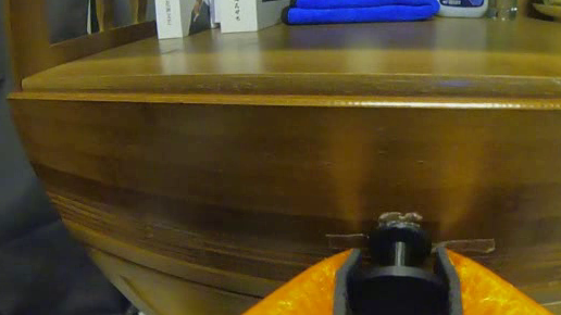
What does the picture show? A close view of a brown wooden piece of furniture with a dark knob on its front, orange gripper fingers reaching towards it, and a few items on top.
depth from camera for the dark drawer knob near (398, 252) 0.129 m
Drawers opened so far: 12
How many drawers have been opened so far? 12 drawers have been opened so far.
How much distance lies between the spot at pixel (432, 95) and the dark drawer knob near (398, 252), point to point? 0.071 m
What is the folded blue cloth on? On top of the wooden furniture.
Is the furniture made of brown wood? Yes, it looks like brown wood.
